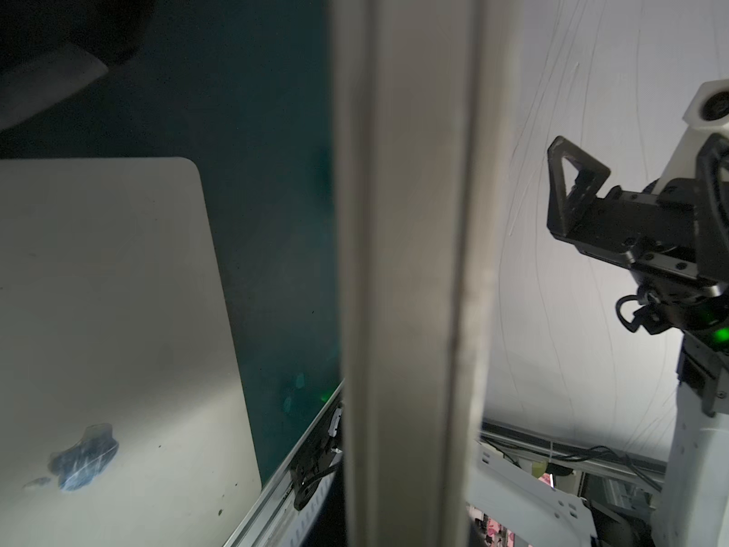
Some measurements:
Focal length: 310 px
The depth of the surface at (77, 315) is 177 mm.
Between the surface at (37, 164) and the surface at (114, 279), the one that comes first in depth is the surface at (37, 164).
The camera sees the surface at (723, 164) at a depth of 163 mm.
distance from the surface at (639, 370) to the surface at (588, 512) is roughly 322 mm
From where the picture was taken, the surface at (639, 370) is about 540 mm away.
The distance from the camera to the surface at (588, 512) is 358 mm.
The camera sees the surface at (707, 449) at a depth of 242 mm.
